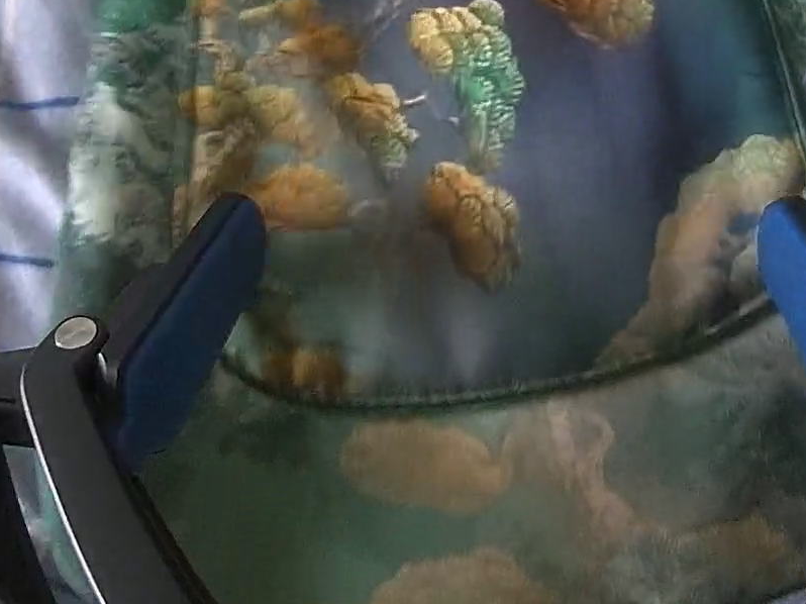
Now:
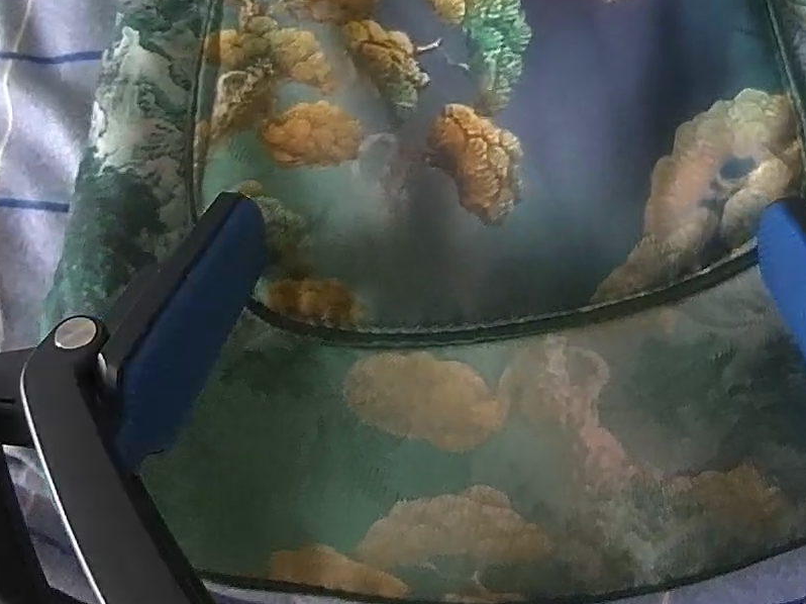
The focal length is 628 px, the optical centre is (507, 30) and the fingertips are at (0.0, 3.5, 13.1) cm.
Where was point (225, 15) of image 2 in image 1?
[201, 70]
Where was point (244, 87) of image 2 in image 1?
[225, 148]
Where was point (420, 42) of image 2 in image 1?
[407, 96]
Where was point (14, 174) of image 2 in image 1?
[1, 227]
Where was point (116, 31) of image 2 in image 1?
[90, 85]
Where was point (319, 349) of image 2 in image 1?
[315, 420]
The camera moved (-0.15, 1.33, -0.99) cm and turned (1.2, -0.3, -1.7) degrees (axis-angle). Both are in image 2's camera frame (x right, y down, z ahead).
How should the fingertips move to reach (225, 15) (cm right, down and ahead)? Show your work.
Match in image 1: (201, 70)
Lens distortion: large, but it has little effect on this depth
With the camera's turn undone = (201, 70) rotated by (-1.2, 0.3, 1.7) degrees = (203, 74)
Parallax in y = 74 - 15 = 59 px
Pixels from centre = 74 - 30 = 44 px
Depth = (focal length · move down - pixels from centre · move ahead) / parallax = (628 · 1.33 - 44 · (-0.99)) / 59 = (835.24 - (-43.56)) / 59 = 878.8 / 59 = 14.9 cm
Right of the camera ≈ -7.2 cm
Down from the camera ≈ -0.4 cm
Offset = (right, down, depth) - fingertips = (-7.2, -0.4, 14.9) - (0.0, 3.5, 13.1) = (-7.2, -3.9, 1.8) cm
Between the fingers? no
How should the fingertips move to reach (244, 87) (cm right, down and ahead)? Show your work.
Match in image 1: (225, 148)
Lens distortion: too large to triangulate
Depth by eye ≈ 13.6 cm
Right of the camera ≈ -6.1 cm
Down from the camera ≈ 1.3 cm
Offset = (right, down, depth) - fingertips = (-6.1, 1.3, 13.6) - (0.0, 3.5, 13.1) = (-6.1, -2.2, 0.5) cm
Between the fingers? no
